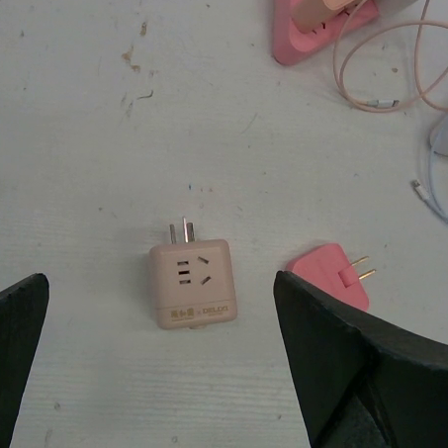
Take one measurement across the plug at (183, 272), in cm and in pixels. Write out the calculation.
Real size ≈ 5.6 cm
Edge pixels: (151, 277), (232, 267)
Apparent size = √((232 − 151)² + (277 − 267)²) = 82 px
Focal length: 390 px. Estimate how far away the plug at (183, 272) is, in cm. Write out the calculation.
Distance from the camera = focal length × real size ÷ apparent size = 390 × 5.6 ÷ 82 = 26.6 cm
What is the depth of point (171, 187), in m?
0.330
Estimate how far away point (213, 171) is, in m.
0.338
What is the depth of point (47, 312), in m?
0.297
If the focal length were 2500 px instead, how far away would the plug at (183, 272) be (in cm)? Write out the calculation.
Distance from the camera = focal length × real size ÷ apparent size = 2500 × 5.6 ÷ 82 = 170.7 cm
